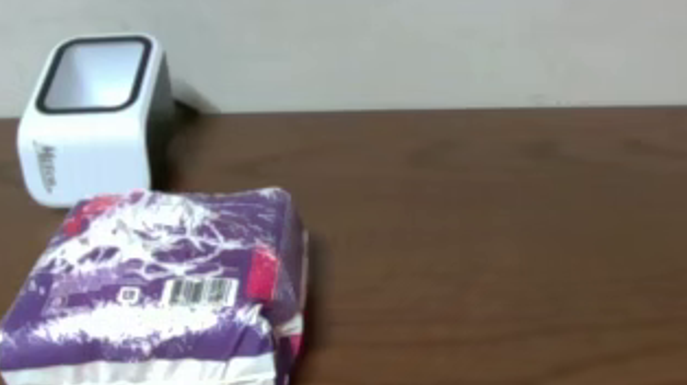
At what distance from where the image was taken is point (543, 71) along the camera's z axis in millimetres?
592

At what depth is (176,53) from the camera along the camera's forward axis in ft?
2.001

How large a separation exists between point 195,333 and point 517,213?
244mm

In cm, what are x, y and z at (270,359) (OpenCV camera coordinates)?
(-3.2, 7.3, 30.5)

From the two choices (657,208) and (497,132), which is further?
(497,132)

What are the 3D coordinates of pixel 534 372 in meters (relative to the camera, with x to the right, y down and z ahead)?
(0.092, 0.086, 0.334)

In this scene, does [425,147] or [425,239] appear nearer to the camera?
[425,239]

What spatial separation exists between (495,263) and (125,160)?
9.90 inches

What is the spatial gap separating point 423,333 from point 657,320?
0.398ft

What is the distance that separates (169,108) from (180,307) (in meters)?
0.301

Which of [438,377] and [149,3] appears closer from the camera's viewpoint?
[438,377]

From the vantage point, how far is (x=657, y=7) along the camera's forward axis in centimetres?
56.0

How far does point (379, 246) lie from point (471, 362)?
11.4 cm

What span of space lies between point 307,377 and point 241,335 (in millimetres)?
56

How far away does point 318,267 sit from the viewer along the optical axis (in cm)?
42.0

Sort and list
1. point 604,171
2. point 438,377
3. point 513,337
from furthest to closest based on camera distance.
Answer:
point 604,171 → point 513,337 → point 438,377

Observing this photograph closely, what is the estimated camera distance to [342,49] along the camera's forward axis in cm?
59.7

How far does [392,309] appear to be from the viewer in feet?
1.255

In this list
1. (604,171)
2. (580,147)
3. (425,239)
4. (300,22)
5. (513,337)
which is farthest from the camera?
(300,22)

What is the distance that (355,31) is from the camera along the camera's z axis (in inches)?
23.19

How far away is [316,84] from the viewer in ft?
2.015

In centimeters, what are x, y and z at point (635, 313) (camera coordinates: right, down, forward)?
(15.3, 6.4, 36.7)

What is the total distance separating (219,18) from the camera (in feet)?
1.947
